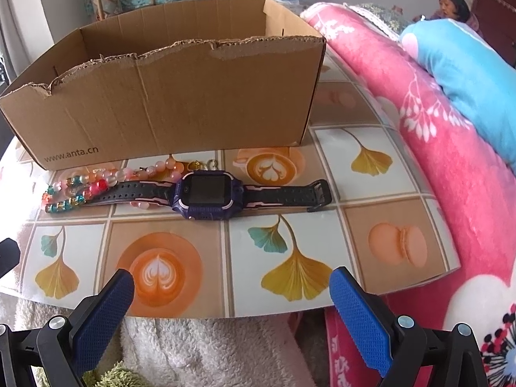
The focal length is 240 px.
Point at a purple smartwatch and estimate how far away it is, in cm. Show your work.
Position in the image: (205, 194)
Endpoints: (209, 220), (210, 170)
Size in the image = √((210 − 209)² + (220 − 170)²) = 50 px
Physical size ≈ 4.0 cm
Distance = focal length × physical size ÷ size in the image = 240 × 4.0 ÷ 50 = 19.2 cm
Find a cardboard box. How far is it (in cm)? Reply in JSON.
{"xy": [216, 73], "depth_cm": 15.4}
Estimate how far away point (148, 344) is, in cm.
18.5
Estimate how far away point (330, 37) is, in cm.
43.7
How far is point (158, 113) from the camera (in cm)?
17.9
